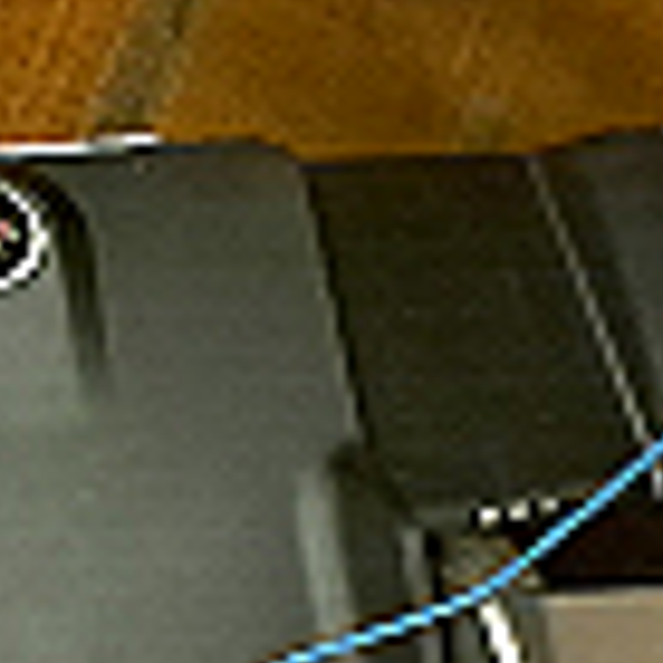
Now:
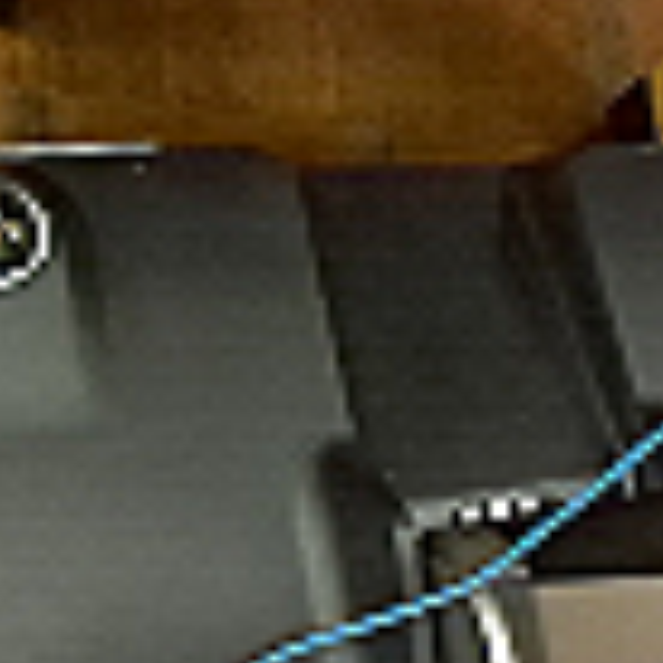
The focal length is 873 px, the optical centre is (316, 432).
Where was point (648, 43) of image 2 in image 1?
out of view
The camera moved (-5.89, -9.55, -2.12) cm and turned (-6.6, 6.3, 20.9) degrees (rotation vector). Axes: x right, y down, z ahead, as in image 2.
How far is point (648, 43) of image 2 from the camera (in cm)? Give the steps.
Match in image 1: out of view, so can't triangulate
Depth by eye: about 99.1 cm
